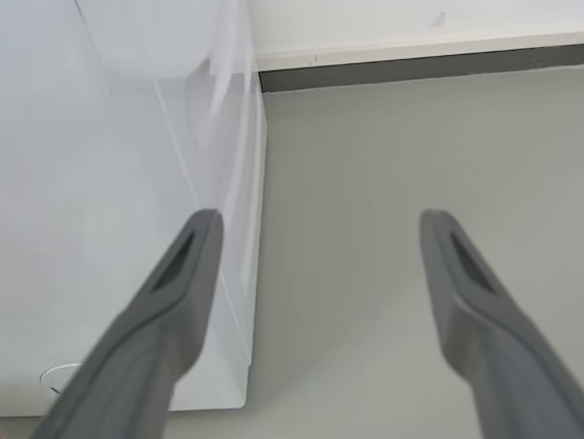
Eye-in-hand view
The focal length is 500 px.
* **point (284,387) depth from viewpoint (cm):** 54
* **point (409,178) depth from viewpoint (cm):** 73
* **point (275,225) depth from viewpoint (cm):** 70
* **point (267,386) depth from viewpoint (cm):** 54
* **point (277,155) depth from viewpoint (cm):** 81
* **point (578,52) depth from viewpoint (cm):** 85
